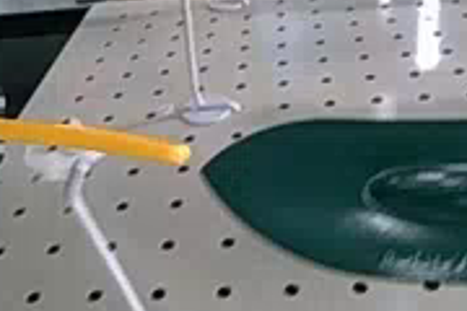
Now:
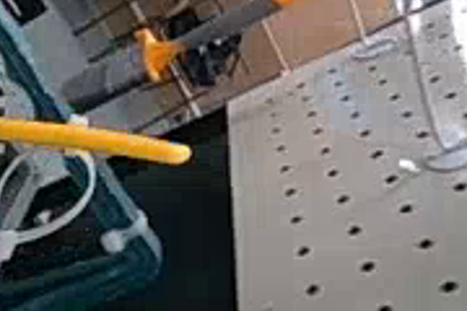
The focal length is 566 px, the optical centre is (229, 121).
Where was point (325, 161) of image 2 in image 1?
[120, 84]
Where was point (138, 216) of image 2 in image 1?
out of view
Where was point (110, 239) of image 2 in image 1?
out of view
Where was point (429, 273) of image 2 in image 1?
[118, 193]
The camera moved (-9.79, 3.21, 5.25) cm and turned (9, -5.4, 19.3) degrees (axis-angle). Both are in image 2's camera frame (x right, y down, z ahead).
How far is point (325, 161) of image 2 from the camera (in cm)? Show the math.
Match in image 1: (120, 84)
Lens distortion: small
Without the rotation = (120, 84) rotated by (-9, 5.4, -19.3) degrees = (182, 200)
Shift in x = 182 − 325 = -143 px
Pixels from centre = 182 − 229 = -47 px
Depth = (focal length × move right − pixels from centre × move ahead) ÷ shift = (566 × (-9.79) − (-47) × 5.25) ÷ (-143) = (-5541.14 − (-246.75)) ÷ (-143) = -5294.39 ÷ (-143) = 37.0 cm
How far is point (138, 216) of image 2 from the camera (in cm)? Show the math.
Match in image 1: out of view, so can't triangulate
Depth ≈ 23.0 cm
